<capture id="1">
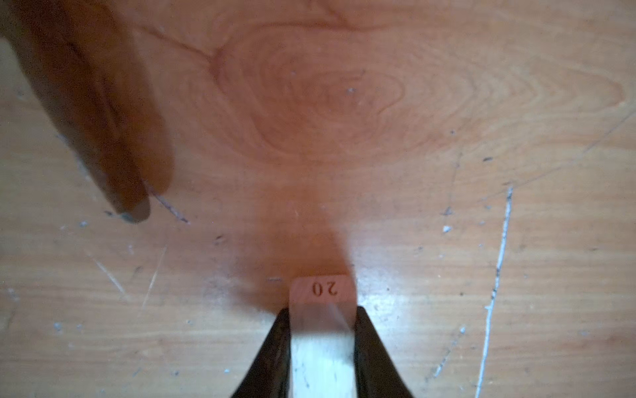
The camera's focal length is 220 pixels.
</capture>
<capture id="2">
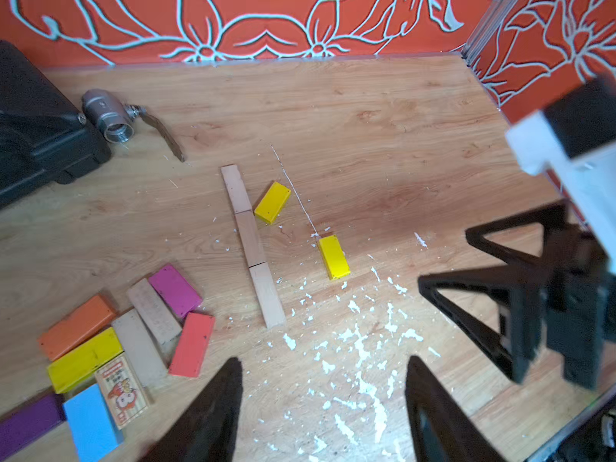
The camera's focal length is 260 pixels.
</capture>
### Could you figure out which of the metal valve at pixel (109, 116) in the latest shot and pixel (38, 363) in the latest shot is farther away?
The metal valve at pixel (109, 116) in the latest shot.

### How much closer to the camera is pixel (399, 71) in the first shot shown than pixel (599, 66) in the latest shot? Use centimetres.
38.8 cm.

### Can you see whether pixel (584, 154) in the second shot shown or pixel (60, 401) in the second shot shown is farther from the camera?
Pixel (60, 401) in the second shot shown.

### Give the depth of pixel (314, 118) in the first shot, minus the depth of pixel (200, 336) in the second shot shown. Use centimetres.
-23.2 cm.

